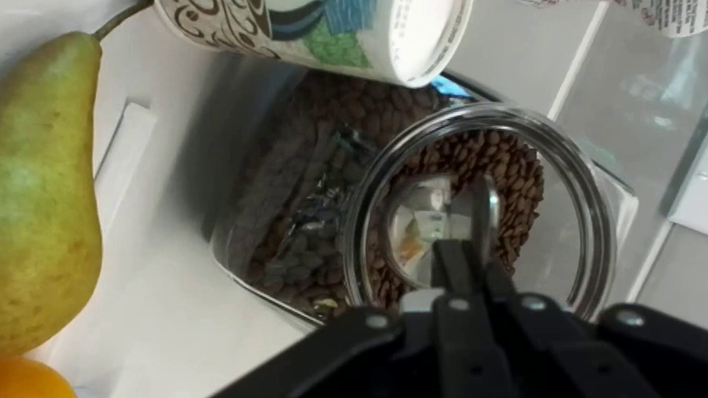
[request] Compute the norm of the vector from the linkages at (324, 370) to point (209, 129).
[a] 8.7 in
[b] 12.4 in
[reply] [a]
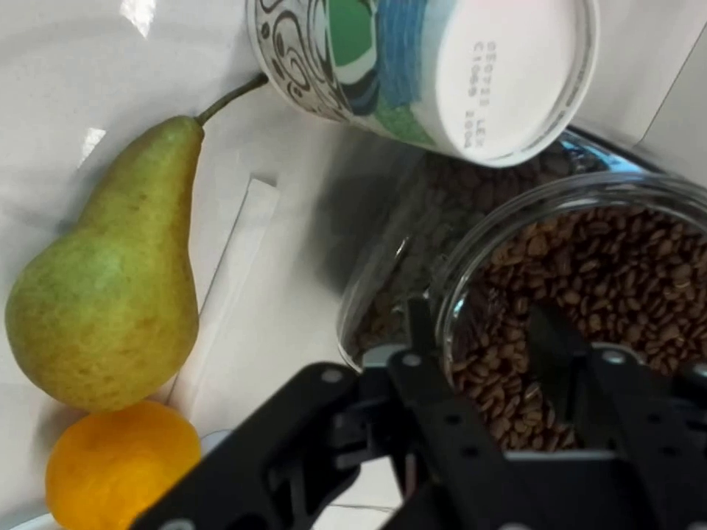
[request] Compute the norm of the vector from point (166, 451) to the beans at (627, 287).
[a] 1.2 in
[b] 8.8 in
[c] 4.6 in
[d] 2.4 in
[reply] [b]
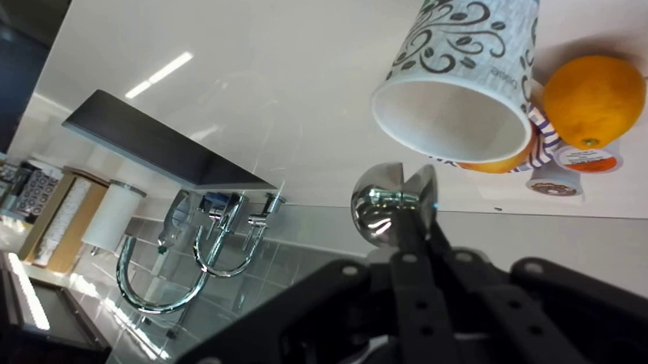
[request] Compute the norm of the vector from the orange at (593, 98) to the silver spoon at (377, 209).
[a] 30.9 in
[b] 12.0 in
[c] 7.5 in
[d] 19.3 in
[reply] [c]
